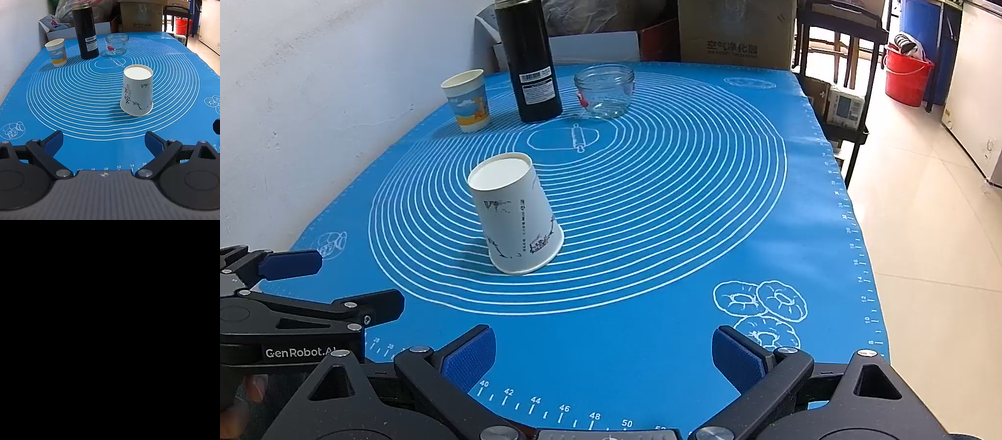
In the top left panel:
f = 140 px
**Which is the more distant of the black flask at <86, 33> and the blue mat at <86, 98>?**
The black flask

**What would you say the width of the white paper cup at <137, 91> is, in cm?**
5.5cm

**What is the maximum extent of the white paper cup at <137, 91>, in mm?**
98mm

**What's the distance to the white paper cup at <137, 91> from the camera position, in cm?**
22.8cm

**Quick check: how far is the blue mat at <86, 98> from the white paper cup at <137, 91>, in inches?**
5.2in

